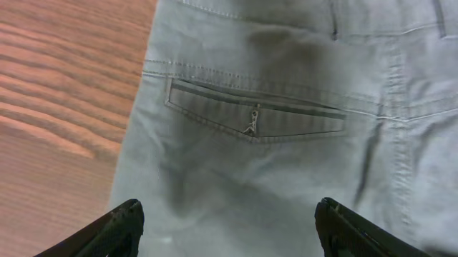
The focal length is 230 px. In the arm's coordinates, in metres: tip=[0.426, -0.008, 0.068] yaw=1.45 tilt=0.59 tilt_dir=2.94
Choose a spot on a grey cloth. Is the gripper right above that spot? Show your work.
Grey cloth: pixel (295, 111)
Where the gripper would land: (223, 188)
Error right in the picture ~ 0.054 m
Error up in the picture ~ 0.058 m
Picture right, in the arm's axes = (cos(yaw), sin(yaw)) = (cos(1.45), sin(1.45)) = (0.121, 0.993)
Picture up, in the arm's axes = (-sin(yaw), cos(yaw)) = (-0.993, 0.121)
Move = error right * picture right + error up * picture up = 0.054 * (0.121, 0.993) + 0.058 * (-0.993, 0.121) = (-0.051, 0.061) m
New position = tip + move = (0.426, -0.008) + (-0.051, 0.061) = (0.375, 0.053) m
Length of the move = sqrt((-0.051)**2 + 0.061**2) = 0.080 m
Lined up (within 0.02 m)? 0.080 >= 0.02, so no
